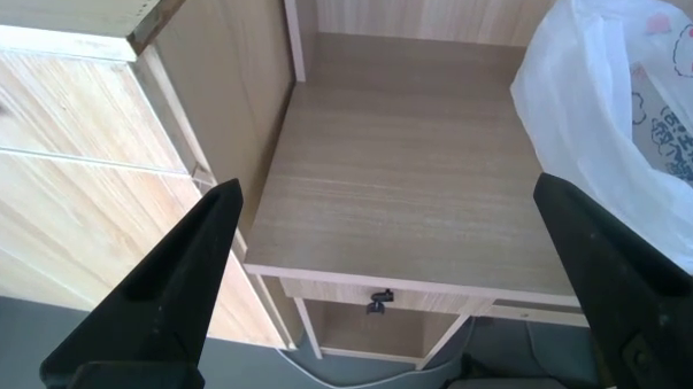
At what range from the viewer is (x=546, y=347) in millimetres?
1001

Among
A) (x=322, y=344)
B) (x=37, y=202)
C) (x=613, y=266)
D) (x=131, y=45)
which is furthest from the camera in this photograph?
(x=322, y=344)

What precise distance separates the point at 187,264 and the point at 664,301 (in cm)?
10.5

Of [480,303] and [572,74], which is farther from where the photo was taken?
[480,303]

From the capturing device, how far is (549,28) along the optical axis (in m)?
0.451

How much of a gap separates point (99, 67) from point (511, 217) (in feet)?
1.425

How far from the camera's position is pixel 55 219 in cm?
48.3

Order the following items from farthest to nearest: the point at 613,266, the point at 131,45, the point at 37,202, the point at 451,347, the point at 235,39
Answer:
the point at 451,347 → the point at 37,202 → the point at 235,39 → the point at 131,45 → the point at 613,266

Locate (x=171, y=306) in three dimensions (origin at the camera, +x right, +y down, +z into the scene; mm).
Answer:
(-38, 25, 82)

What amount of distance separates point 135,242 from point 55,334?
2.770 feet

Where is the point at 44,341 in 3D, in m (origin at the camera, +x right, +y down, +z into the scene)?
(-0.847, 0.412, 1.049)

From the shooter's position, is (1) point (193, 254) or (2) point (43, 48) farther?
(2) point (43, 48)

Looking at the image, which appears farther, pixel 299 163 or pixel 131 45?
pixel 299 163

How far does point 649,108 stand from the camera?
48.1 centimetres

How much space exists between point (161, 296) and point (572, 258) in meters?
0.106

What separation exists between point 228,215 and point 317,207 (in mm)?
344

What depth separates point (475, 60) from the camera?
0.636m

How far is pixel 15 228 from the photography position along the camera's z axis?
1.767 ft

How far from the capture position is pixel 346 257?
0.422 metres

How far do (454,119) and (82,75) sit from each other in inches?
17.62

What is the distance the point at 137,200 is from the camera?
405mm

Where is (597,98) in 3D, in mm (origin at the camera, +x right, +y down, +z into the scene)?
(246, -95, 371)

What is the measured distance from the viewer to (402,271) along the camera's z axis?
0.413 m
